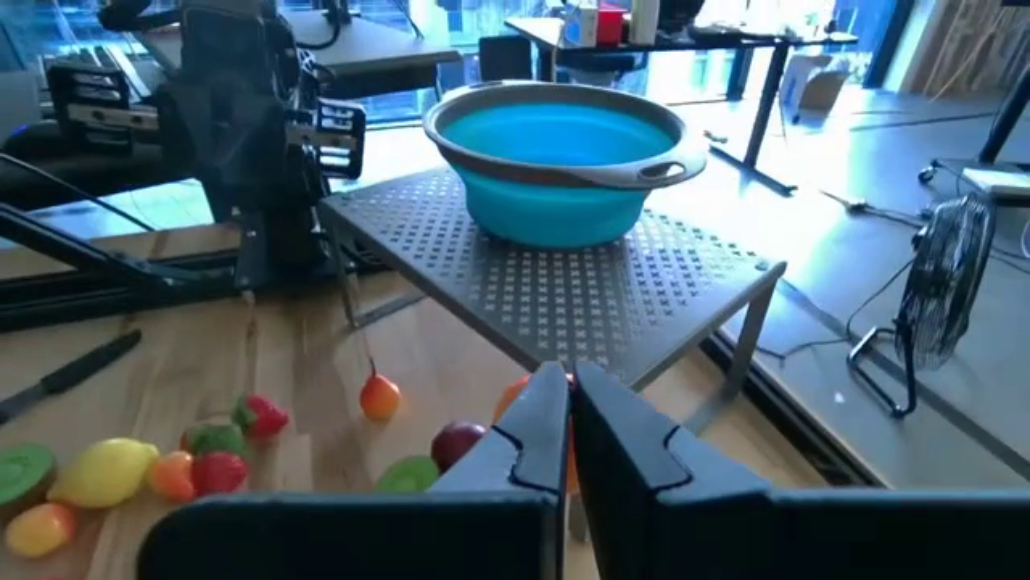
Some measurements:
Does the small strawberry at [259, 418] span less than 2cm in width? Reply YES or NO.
NO

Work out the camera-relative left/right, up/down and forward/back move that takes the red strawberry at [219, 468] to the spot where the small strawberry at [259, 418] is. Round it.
1cm to the right, 2cm up, 4cm forward

